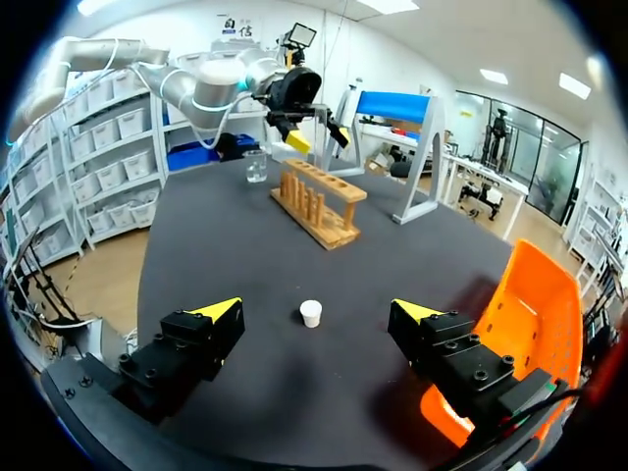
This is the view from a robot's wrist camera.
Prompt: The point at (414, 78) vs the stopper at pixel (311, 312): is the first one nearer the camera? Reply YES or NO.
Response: NO

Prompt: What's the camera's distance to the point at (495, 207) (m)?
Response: 2.114 m

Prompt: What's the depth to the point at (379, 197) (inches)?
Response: 19.9 in

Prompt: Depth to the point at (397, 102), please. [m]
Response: 0.368 m

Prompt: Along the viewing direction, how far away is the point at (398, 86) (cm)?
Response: 296.2 cm

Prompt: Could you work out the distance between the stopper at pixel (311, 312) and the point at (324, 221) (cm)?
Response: 20.2 cm

